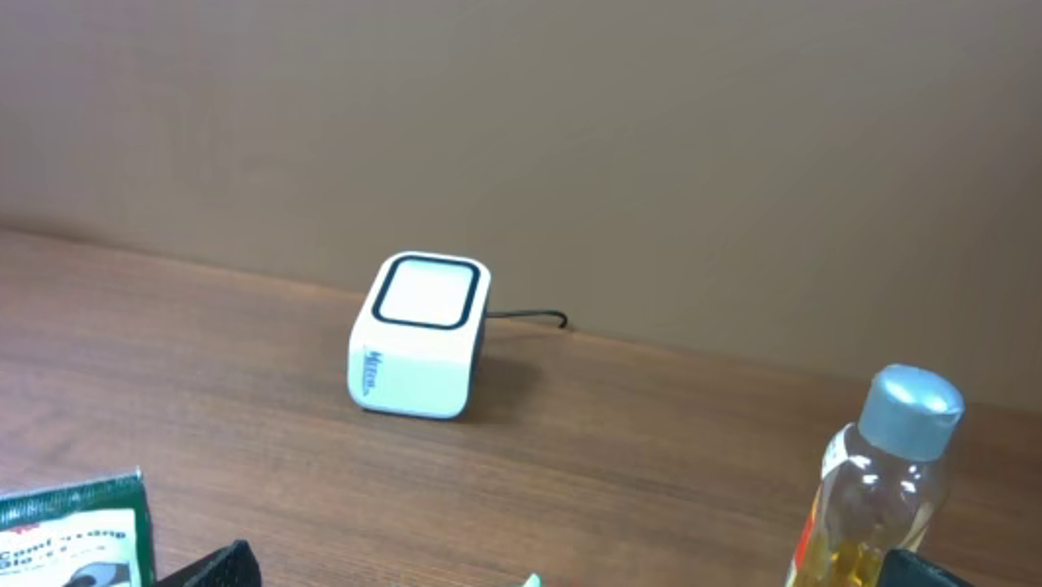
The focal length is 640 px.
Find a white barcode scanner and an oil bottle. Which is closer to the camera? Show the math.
White barcode scanner: pixel (418, 330), depth ~ 46.0 cm
Oil bottle: pixel (884, 478), depth ~ 23.5 cm
Depths: 23.5 < 46.0
Closer to the camera: oil bottle
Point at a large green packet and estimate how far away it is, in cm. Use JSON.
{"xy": [48, 546], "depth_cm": 30.8}
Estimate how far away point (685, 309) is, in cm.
61.9
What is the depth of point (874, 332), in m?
0.593
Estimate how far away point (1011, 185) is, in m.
0.521
